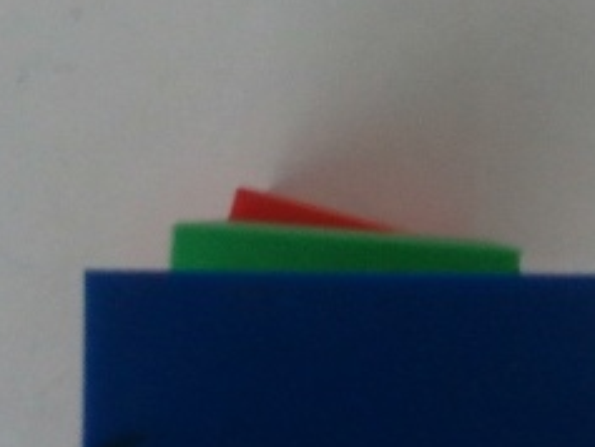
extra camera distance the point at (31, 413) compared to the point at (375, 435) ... 6 in
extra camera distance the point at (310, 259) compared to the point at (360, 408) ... 5 in
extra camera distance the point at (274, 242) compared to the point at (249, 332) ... 5 in
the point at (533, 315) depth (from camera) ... 4 in
